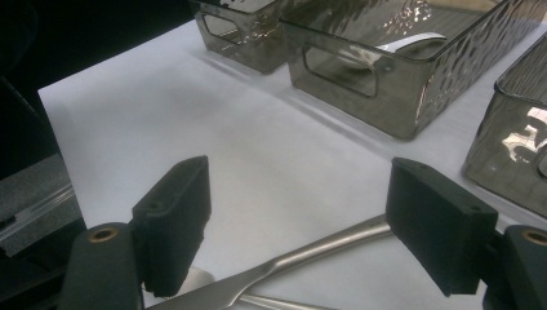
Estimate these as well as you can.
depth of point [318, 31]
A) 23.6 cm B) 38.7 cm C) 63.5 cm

A)

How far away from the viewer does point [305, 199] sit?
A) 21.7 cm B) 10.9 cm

A)

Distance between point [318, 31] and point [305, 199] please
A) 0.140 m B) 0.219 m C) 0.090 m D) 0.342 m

A)

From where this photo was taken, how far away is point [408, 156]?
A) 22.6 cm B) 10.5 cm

A)

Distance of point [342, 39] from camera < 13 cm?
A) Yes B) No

B)

